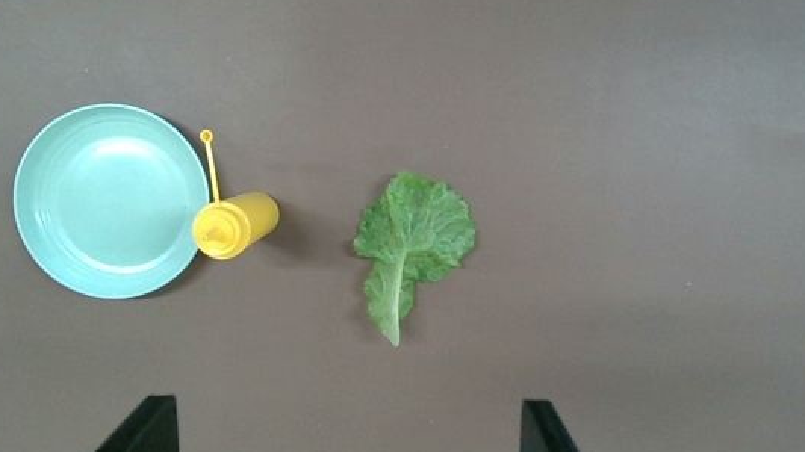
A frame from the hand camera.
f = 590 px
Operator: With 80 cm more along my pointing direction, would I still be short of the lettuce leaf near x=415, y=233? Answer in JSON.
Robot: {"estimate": false}
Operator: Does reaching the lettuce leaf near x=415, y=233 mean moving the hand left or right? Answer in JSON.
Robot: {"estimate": "right"}
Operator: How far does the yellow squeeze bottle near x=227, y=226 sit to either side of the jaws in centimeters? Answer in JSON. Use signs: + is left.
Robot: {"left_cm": 11.8}
